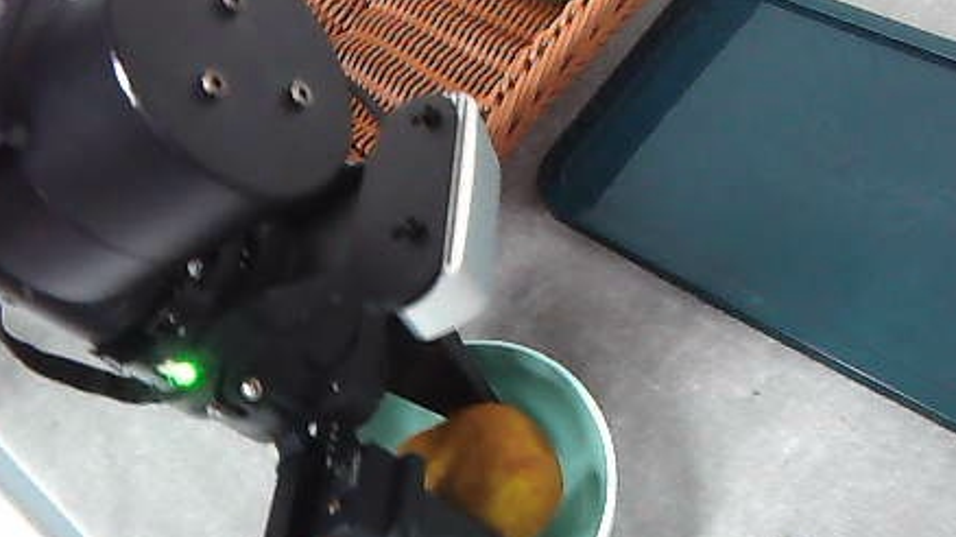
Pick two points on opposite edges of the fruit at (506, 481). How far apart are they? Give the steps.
True size ≈ 5.1 cm
Edge pixels: (447, 422), (548, 523)
Size in the image = √((548 − 447)² + (523 − 422)²) = 143 px
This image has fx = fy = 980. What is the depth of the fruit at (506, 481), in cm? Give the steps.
Depth = focal length × true size / size in the image = 980 × 5.1 / 143 = 35.0 cm
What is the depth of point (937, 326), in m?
0.391
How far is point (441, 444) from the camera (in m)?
0.352
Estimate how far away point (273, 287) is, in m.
0.258
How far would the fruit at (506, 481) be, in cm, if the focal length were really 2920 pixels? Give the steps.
Depth = focal length × true size / size in the image = 2920 × 5.1 / 143 = 104.1 cm
